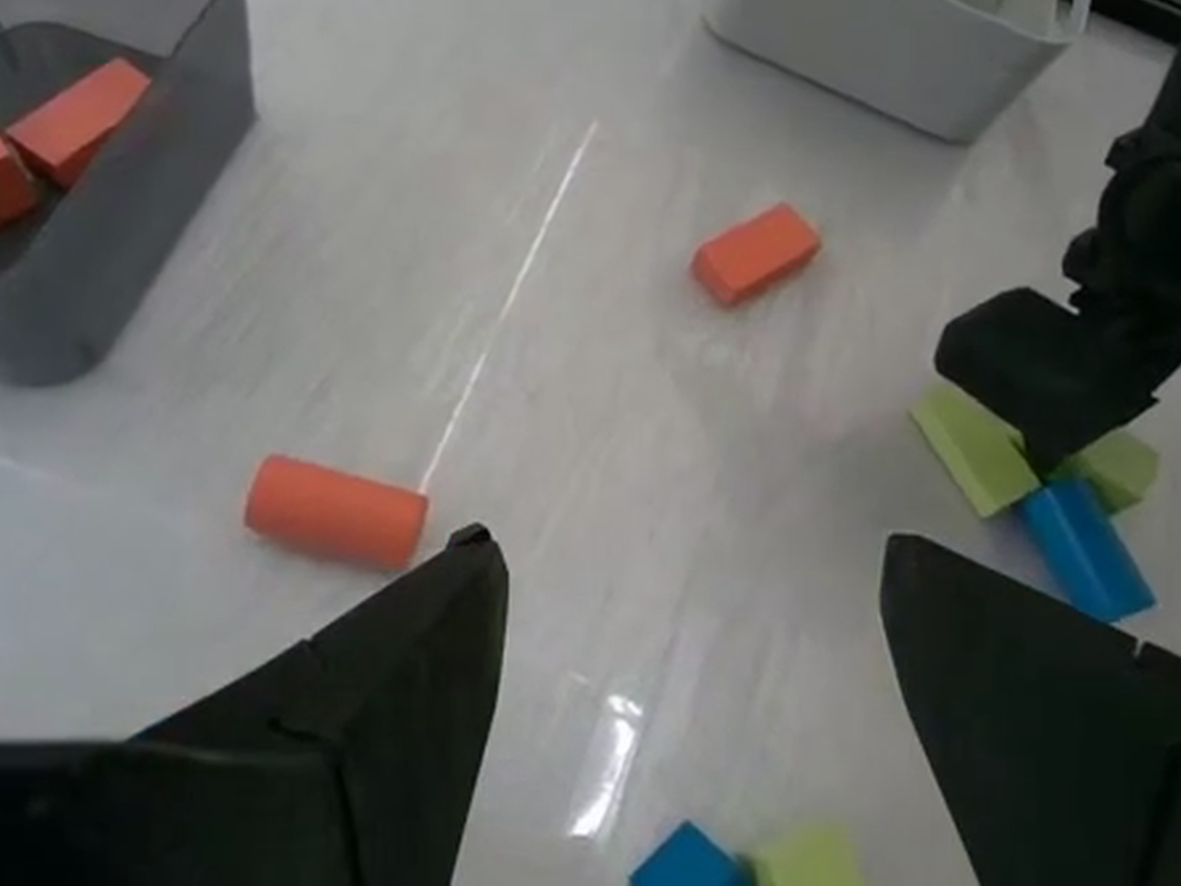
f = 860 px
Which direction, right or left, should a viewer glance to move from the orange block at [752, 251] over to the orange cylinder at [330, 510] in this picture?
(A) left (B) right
A
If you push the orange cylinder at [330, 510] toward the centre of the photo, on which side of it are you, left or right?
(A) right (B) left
B
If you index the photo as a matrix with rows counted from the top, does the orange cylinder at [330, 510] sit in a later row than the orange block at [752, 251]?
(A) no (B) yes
B
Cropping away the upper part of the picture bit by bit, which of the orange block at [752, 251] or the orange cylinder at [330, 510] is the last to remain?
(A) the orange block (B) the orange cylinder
B
